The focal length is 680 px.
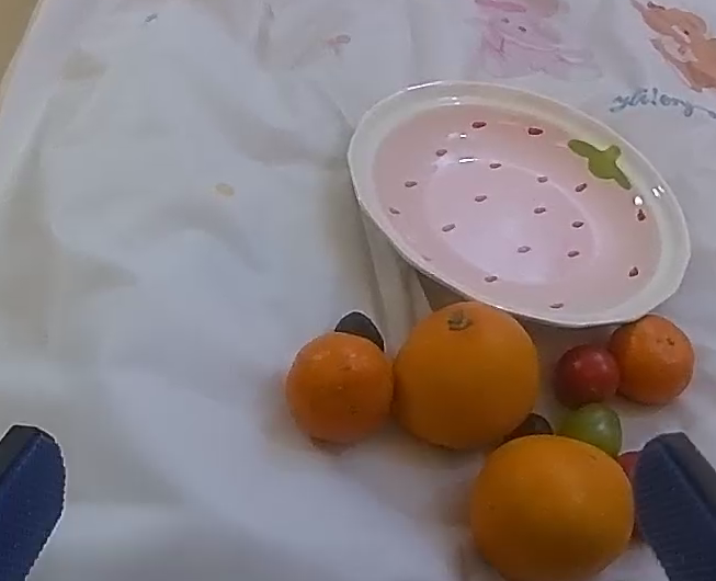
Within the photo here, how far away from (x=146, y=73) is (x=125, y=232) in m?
0.131

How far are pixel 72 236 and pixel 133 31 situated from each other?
0.187 m

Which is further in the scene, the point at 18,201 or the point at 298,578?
the point at 18,201

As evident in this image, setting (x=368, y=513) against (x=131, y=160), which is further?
(x=131, y=160)

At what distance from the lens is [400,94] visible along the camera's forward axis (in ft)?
1.330

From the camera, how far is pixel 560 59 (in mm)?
497

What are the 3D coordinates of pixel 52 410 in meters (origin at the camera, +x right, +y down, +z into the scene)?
(-0.125, 0.051, 0.255)

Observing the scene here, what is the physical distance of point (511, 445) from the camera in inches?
9.58

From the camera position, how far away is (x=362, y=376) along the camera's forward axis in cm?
25.9

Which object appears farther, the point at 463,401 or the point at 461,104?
the point at 461,104

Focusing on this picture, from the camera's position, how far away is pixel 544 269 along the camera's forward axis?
35.8cm

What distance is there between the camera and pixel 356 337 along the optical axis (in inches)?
10.82

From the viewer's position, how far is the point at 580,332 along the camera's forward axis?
0.325 meters

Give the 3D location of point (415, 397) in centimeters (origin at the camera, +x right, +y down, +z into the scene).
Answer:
(2.3, 4.2, 26.5)

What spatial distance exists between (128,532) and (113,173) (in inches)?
7.74

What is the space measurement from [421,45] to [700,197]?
0.224 metres

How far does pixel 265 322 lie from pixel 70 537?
12.8 centimetres

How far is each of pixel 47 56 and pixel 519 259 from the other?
0.341 meters

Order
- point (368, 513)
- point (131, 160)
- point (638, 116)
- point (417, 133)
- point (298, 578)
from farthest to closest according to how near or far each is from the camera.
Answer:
1. point (638, 116)
2. point (417, 133)
3. point (131, 160)
4. point (368, 513)
5. point (298, 578)

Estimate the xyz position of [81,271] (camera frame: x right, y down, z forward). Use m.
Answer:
(-0.129, -0.008, 0.297)

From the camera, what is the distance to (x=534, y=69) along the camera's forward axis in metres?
0.485

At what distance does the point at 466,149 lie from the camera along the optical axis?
1.361 feet

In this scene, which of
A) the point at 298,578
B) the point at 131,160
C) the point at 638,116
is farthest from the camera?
the point at 638,116
